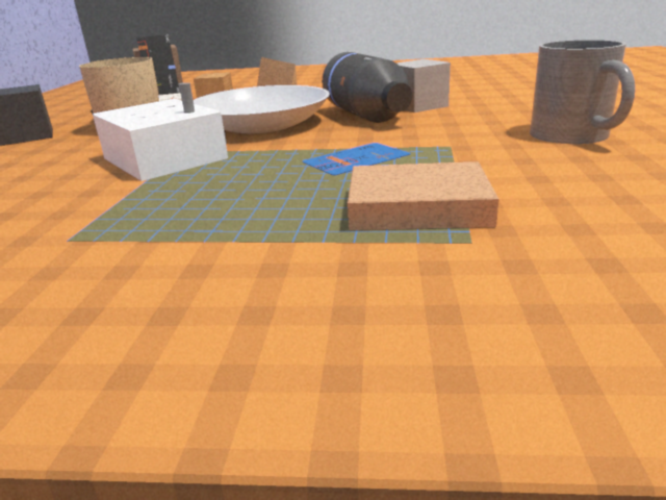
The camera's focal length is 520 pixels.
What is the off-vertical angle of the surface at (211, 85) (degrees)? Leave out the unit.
0
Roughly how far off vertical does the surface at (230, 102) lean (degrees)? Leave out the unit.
47
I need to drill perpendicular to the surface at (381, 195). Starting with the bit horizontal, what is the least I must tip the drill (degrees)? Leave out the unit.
90
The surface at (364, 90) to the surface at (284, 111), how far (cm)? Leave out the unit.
9.0
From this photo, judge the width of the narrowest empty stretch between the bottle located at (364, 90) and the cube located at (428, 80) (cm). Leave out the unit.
1.4
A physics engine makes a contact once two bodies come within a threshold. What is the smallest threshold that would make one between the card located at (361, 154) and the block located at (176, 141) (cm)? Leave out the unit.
7.8
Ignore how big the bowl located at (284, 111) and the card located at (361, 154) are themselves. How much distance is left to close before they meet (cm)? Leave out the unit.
8.3
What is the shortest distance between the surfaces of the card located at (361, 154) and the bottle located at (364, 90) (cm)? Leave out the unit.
5.1
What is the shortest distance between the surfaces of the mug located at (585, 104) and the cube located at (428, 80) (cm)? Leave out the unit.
14.0
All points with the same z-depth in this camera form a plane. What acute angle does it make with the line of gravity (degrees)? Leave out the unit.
27
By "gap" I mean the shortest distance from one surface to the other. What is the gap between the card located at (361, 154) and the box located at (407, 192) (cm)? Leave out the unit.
4.2
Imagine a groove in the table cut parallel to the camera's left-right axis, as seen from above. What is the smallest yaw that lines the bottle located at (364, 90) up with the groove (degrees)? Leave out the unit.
68
